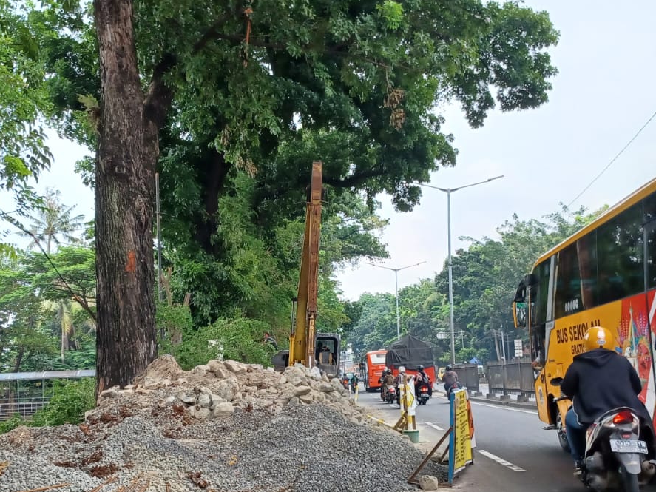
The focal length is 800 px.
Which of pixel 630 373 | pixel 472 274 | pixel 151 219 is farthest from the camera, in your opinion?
pixel 472 274

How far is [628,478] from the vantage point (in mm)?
7158

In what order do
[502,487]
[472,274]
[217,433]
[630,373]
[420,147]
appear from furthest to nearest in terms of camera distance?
[472,274] → [420,147] → [217,433] → [502,487] → [630,373]

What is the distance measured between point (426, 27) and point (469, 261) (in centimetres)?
5473

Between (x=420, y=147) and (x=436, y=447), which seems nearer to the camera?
(x=436, y=447)

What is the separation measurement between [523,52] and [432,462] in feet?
48.1

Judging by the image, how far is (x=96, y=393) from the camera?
13.2m

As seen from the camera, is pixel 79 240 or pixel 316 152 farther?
pixel 79 240

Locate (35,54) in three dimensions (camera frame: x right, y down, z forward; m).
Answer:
(-4.58, -2.99, 12.52)

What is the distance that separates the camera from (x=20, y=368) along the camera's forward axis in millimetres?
43565

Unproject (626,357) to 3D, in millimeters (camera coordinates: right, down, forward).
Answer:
(3123, 1185, 8586)

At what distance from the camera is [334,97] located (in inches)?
755

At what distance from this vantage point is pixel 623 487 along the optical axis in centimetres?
733

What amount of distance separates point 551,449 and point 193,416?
5.89 m

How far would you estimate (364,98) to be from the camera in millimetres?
16902

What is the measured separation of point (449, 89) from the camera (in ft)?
72.6

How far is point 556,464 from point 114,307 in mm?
7229

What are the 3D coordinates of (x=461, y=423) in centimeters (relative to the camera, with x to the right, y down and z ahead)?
(171, 228, 1029)

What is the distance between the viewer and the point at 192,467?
8674mm

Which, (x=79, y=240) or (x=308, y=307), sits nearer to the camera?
(x=308, y=307)

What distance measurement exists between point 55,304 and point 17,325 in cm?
557

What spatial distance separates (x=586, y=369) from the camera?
25.8ft

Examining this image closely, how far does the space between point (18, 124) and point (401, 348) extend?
24675 mm
